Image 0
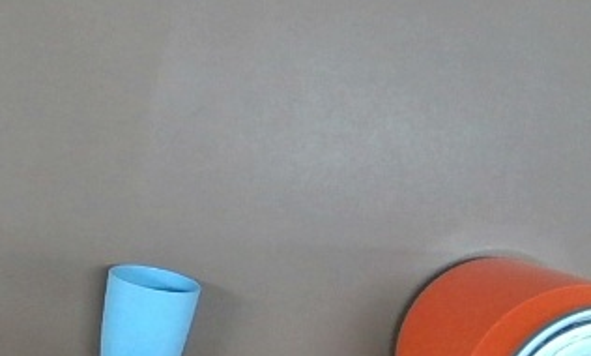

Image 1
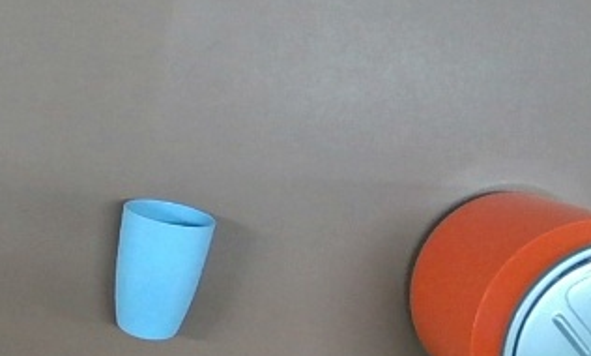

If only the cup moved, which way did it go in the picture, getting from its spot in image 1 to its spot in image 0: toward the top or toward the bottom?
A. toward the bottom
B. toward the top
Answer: A.
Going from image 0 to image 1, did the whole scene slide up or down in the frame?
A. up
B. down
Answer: A.
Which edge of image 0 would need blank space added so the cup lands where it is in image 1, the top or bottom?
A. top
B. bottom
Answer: B.
